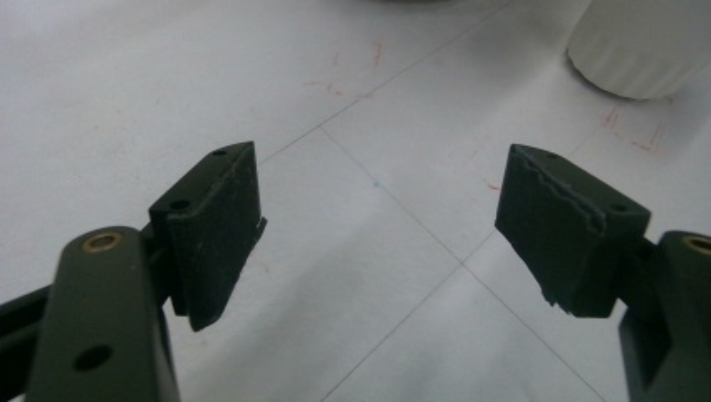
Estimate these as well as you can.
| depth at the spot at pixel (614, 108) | 19 cm |
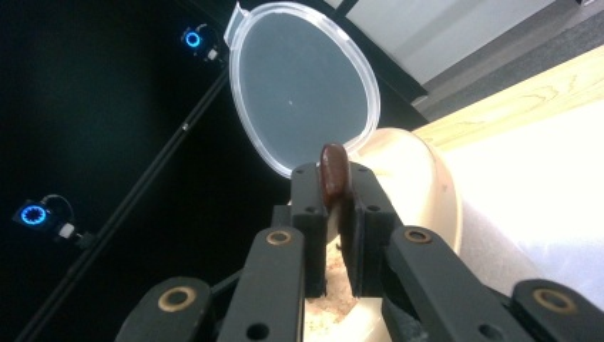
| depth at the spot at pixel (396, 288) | 7 cm |
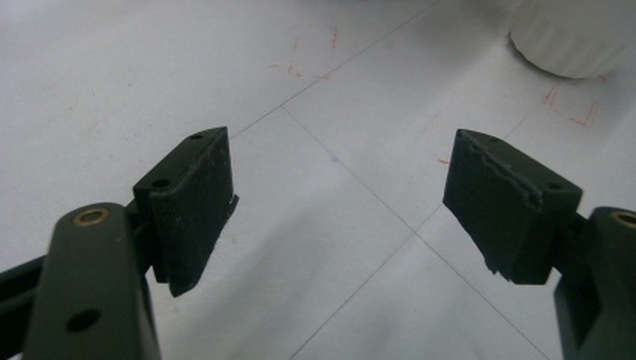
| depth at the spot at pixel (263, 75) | 18 cm |
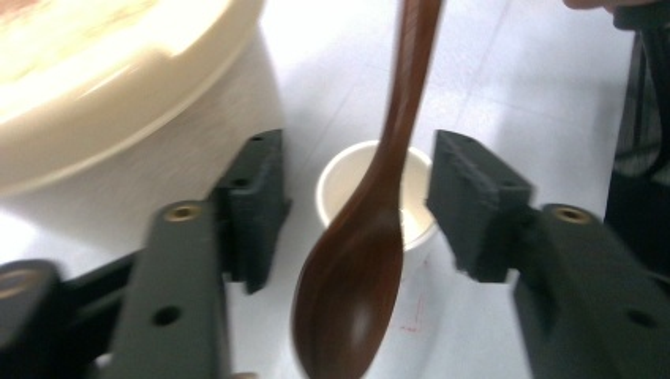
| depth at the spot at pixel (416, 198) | 21 cm |
